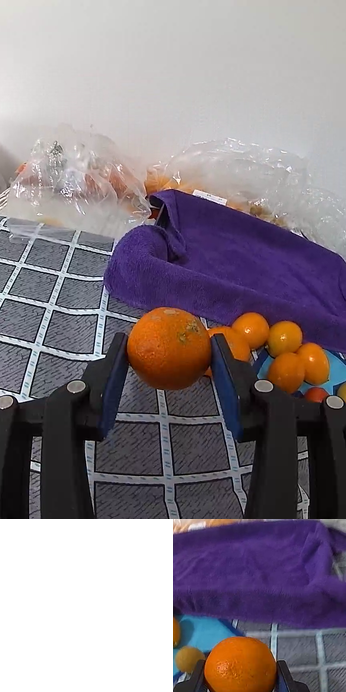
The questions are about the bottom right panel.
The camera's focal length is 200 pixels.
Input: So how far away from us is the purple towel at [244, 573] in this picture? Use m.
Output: 0.267 meters
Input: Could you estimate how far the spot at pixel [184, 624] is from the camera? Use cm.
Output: 22.0 centimeters
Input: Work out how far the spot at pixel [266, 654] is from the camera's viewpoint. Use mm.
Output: 103 millimeters
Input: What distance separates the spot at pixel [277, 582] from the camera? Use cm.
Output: 24.0 centimeters
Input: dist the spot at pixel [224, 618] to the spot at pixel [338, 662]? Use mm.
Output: 126 millimeters
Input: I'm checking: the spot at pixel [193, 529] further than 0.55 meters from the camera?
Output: No
